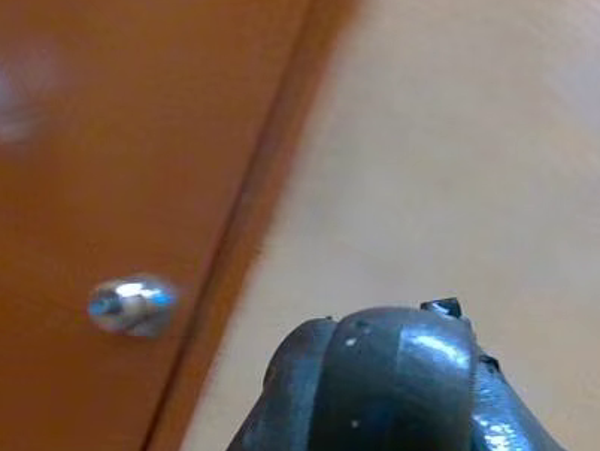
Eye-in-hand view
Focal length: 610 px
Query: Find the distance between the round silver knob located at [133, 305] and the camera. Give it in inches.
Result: Approximately 21.5 in.
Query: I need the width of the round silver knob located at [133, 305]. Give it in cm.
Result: Approximately 5.3 cm.
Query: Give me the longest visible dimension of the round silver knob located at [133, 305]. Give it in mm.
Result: Approximately 78 mm.
